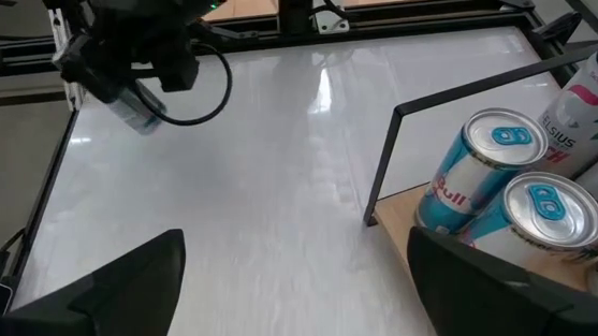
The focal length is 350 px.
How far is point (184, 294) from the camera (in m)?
0.38
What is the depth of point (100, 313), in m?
0.06
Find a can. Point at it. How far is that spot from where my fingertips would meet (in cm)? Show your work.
Where the fingertips would meet: pixel (295, 252), depth ≈ 10.9 cm
Can: pixel (501, 141), depth ≈ 23.7 cm
Ahead = object depth - fingertip depth = 23.7 - 10.9 = 12.8 cm
Right of the fingertips ≈ 15.4 cm
Down from the fingertips ≈ -5.4 cm
Distance = √(ahead² + right² + down²) = √(12.8² + 15.4² + (-5.4)²) = 20.7 cm
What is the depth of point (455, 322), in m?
0.08
